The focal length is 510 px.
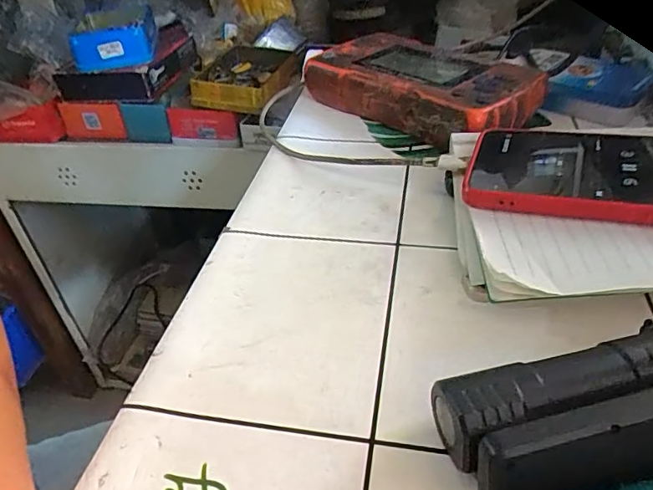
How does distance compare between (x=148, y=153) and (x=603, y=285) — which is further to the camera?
(x=148, y=153)

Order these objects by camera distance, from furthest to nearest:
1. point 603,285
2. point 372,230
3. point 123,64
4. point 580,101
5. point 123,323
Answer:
point 123,323 → point 123,64 → point 580,101 → point 372,230 → point 603,285

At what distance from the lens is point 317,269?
276mm

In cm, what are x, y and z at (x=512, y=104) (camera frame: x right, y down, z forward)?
(12.7, -9.6, 35.0)

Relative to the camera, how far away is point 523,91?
35.9 centimetres

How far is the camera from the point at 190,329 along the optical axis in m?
0.242

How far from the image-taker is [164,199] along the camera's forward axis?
0.764 m

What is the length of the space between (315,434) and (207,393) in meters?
0.050

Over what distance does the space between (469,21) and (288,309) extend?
0.564m

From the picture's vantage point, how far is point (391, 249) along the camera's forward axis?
0.288 metres

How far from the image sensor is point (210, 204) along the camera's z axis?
754mm

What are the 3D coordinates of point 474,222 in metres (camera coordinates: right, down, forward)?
(0.080, -0.012, 0.277)

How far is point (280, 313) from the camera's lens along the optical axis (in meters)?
0.249

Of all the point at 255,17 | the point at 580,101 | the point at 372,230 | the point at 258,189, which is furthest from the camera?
the point at 255,17

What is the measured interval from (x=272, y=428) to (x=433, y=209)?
0.546ft

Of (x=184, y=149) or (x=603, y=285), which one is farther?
(x=184, y=149)

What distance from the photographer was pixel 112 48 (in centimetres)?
67.1

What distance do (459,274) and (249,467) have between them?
0.446 ft

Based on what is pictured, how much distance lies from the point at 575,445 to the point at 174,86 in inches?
28.53

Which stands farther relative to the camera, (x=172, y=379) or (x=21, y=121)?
(x=21, y=121)

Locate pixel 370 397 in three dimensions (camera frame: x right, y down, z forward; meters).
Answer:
(0.018, 0.063, 0.210)

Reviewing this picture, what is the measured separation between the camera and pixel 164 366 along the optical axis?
22.6 cm
